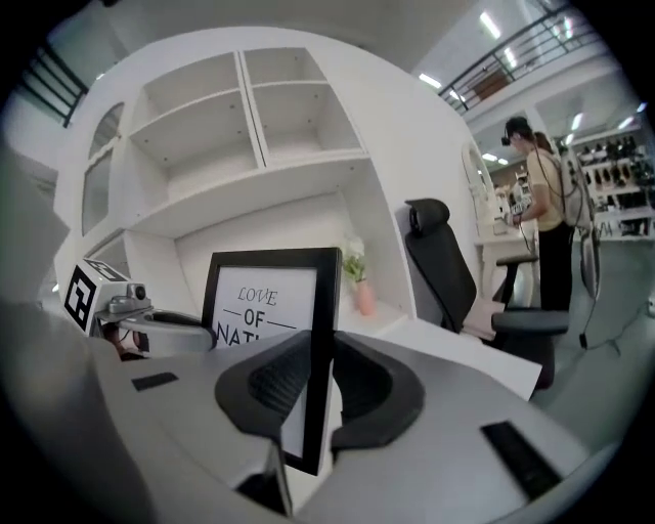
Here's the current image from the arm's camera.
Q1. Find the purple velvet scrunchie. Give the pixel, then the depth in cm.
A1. purple velvet scrunchie not visible

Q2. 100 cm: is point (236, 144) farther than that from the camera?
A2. nope

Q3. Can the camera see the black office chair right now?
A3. yep

